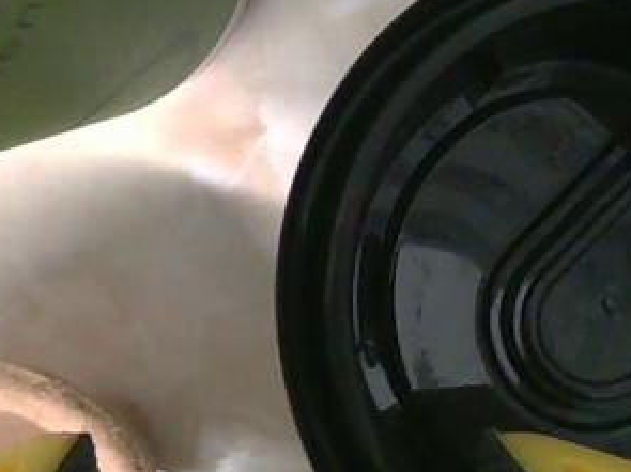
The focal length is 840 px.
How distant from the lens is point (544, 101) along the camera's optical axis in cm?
12.8

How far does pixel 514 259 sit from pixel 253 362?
6.1 centimetres

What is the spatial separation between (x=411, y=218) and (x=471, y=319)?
18 millimetres

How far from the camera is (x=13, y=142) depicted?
104mm

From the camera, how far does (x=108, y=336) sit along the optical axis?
17.6 centimetres

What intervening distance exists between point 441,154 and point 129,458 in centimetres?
6.7

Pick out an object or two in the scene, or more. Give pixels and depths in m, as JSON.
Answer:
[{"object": "loose black lid", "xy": [606, 280], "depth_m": 0.130}]

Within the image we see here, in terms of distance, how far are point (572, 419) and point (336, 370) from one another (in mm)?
39

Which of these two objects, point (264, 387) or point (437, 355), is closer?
point (437, 355)

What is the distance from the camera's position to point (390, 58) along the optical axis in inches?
4.44

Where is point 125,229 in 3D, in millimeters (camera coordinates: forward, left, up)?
(171, 39, 1)

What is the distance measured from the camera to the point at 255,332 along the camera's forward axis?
16.9 cm

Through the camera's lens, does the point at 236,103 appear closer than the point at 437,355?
No

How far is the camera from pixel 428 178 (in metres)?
0.132

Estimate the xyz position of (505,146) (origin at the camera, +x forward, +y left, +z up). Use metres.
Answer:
(0.130, -0.029, 0.014)

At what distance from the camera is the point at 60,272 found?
0.577ft

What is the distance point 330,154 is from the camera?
0.376ft

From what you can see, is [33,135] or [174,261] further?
[174,261]
